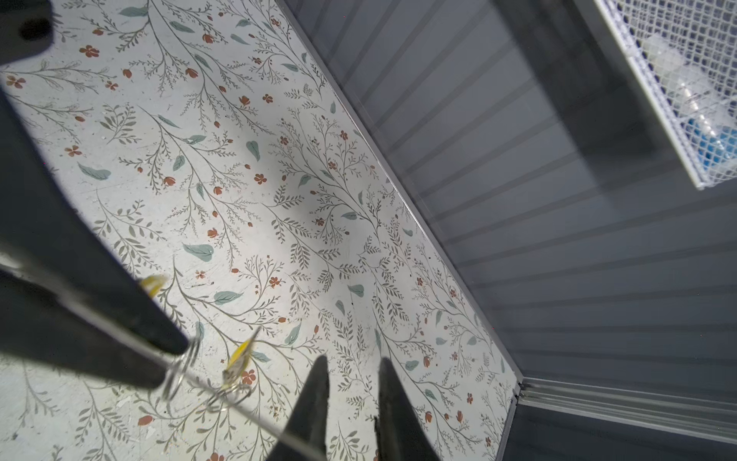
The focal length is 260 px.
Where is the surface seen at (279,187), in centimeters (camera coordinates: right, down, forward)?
(-11.6, -5.3, 39.6)

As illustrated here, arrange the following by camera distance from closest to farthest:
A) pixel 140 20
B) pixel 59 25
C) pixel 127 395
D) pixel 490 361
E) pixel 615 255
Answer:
1. pixel 127 395
2. pixel 59 25
3. pixel 140 20
4. pixel 615 255
5. pixel 490 361

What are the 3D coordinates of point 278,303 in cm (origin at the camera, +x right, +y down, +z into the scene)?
(-10.1, 9.8, 34.4)

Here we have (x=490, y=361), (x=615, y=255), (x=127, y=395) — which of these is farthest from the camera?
(x=490, y=361)

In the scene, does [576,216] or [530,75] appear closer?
[530,75]

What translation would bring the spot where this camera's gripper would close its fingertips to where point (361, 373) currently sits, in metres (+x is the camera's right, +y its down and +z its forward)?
(0.010, 0.153, 0.281)

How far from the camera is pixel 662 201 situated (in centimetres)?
33.0

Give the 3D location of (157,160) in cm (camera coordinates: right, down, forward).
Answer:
(-24.4, -7.4, 31.9)

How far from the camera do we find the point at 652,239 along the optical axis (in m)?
0.35

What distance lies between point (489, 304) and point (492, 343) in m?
0.07

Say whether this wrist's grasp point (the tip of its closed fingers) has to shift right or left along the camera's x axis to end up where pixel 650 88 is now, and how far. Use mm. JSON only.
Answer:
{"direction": "right", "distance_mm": 242}

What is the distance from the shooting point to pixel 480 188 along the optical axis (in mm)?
472

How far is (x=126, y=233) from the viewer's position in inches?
11.08

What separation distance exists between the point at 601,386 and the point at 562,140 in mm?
457

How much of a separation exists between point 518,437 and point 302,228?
0.61m

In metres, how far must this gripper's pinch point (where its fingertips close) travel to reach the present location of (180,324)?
0.27

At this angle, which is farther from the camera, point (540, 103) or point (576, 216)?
point (576, 216)

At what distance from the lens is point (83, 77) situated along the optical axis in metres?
0.30

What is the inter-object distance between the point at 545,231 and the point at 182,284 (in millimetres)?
537

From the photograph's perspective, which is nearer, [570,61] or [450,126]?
[570,61]

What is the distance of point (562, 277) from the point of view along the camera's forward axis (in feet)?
1.48

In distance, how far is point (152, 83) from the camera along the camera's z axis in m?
0.34

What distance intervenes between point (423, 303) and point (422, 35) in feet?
1.41

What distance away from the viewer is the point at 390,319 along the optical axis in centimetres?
43.1

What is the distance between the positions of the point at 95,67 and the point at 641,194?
708 mm

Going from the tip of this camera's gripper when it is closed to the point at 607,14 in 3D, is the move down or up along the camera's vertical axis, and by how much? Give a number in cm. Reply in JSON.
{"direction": "up", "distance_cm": 20.7}

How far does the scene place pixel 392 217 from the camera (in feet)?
1.66
